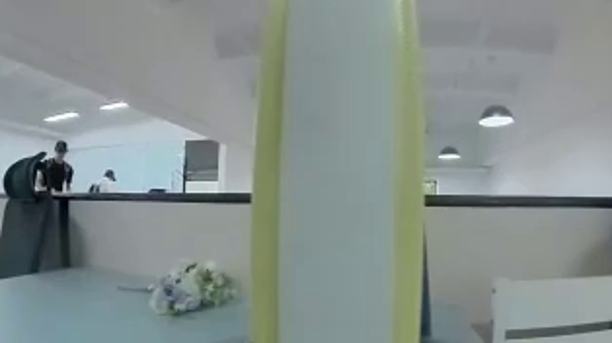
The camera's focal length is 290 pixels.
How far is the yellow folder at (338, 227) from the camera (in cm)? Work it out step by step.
Physical size ≈ 4.8 cm
Opposite edges: (252, 227), (423, 228)
Apparent size = √((423 − 252)² + (228 − 227)²) = 171 px
Depth = focal length × physical size / apparent size = 290 × 4.8 / 171 = 8.1 cm
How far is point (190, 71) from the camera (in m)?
4.007
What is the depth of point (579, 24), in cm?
291.0
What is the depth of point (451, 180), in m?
6.173
